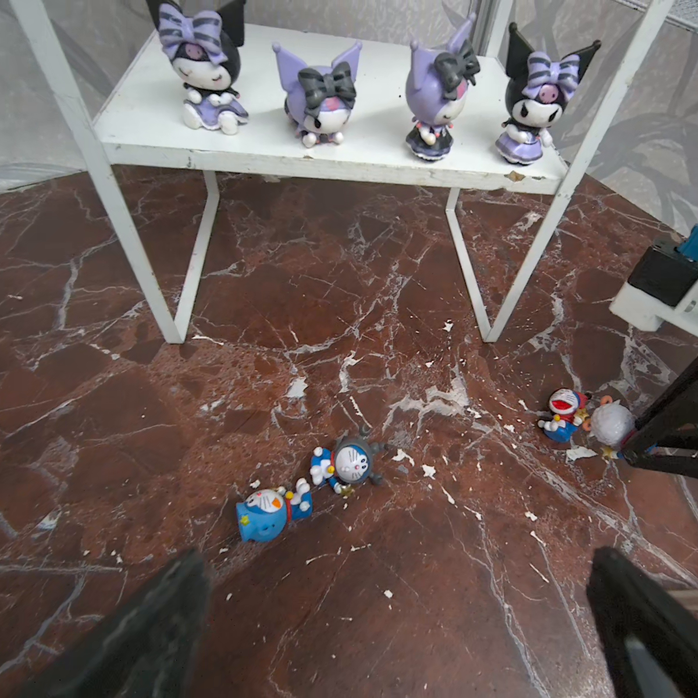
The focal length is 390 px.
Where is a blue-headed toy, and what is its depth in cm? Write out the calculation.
Pixel: (270, 507)
Endpoints: (238, 523), (311, 502)
Apparent size = sqrt((311 - 238)^2 + (523 - 502)^2) = 76 px
Physical size: about 4.5 cm
Distance = focal length * physical size / apparent size = 390 * 4.5 / 76 = 23.1 cm
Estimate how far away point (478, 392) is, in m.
0.350
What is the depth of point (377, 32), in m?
0.622
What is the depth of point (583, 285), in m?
0.459
